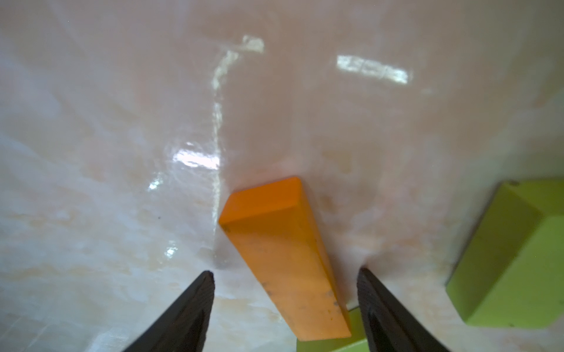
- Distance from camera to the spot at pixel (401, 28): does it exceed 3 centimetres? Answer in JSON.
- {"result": true}
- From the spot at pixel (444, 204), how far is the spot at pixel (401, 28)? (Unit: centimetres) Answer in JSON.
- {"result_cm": 6.1}
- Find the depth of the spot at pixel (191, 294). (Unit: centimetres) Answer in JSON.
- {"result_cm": 7.8}
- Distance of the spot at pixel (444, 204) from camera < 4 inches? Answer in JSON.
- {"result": true}
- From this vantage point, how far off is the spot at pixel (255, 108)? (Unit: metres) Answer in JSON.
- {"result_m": 0.061}
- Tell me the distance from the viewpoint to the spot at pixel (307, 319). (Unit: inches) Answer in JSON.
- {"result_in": 3.6}
